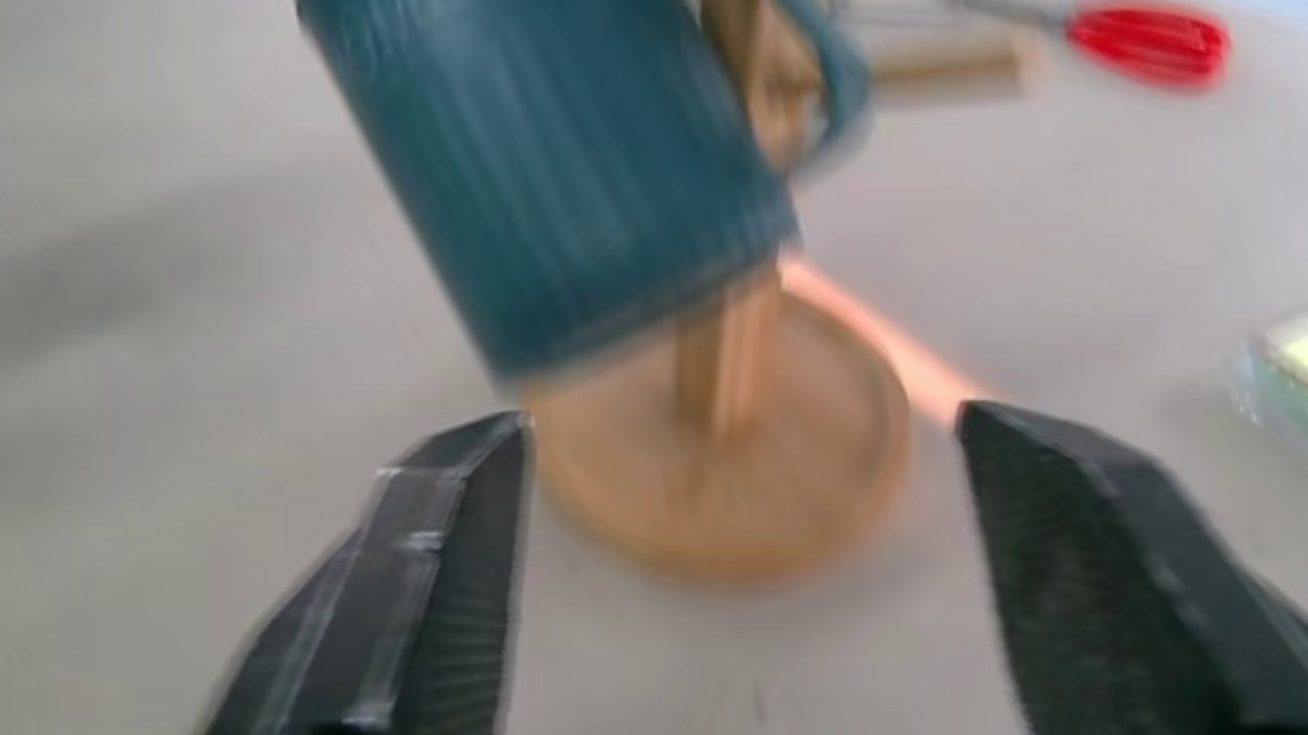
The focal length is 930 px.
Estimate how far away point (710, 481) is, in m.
0.27
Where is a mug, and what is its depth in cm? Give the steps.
Location: (498, 17)
Endpoints: (384, 174), (688, 9)
Span in the image = sqrt((688 - 384)^2 + (174 - 9)^2) = 346 px
Real span: about 6.7 cm
Depth = focal length * real span / span in the image = 930 * 6.7 / 346 = 18.0 cm
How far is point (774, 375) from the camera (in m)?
0.29
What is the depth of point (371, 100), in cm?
17.5
